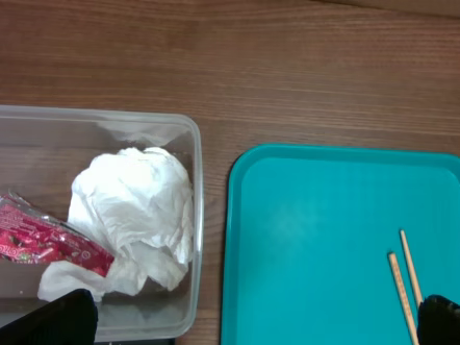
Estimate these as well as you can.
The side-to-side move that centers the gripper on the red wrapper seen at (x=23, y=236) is 22.8 cm left.
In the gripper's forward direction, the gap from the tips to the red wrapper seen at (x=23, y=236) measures 19.9 cm.
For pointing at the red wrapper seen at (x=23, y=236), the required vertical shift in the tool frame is down.
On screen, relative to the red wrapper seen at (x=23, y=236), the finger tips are lower.
